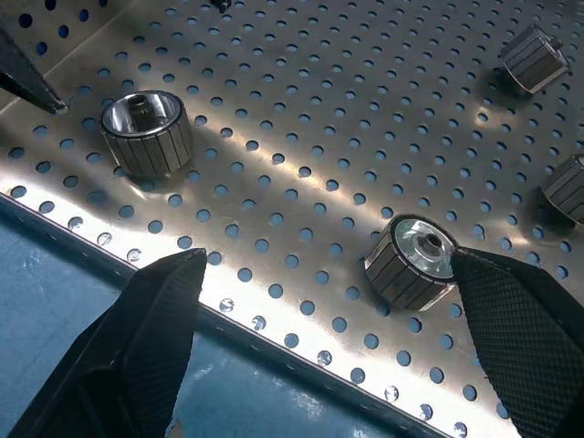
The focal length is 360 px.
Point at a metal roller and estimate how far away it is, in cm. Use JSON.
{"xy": [144, 125], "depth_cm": 15.9}
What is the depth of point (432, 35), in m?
0.255
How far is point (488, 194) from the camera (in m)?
0.198
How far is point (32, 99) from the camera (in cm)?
11.7
